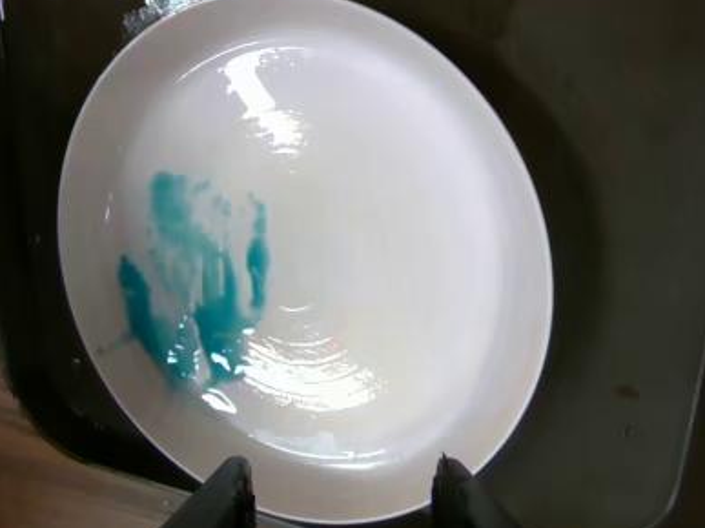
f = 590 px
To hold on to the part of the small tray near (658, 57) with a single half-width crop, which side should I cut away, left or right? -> left
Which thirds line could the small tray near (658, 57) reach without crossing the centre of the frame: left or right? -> right
